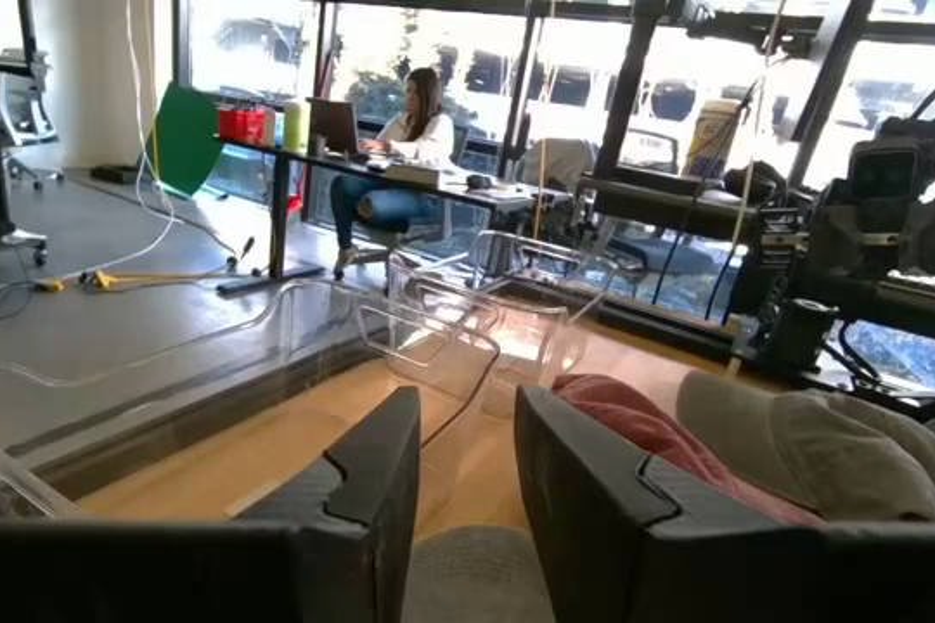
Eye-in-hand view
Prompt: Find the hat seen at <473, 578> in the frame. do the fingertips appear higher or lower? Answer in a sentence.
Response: In the frame, the fingertips appear higher than the hat seen at <473, 578>.

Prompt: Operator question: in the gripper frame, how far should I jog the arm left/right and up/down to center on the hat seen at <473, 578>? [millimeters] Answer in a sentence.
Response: In gripper coordinates, pointing the fingers straight at the hat seen at <473, 578> calls for a shift of 16 millimeters to the right and 156 millimeters down.

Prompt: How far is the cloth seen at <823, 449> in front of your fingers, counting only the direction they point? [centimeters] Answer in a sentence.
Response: The forward offset of the cloth seen at <823, 449> from the gripper's fingertips along the approach axis is 24.5 centimeters.

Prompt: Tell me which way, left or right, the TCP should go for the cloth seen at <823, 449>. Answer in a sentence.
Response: For alignment with the cloth seen at <823, 449>, the direction of travel is right.

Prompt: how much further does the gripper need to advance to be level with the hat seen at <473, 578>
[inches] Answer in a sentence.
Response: Along the gripper's pointing direction, the hat seen at <473, 578> lies ahead of the fingertips by 4.5 inches.

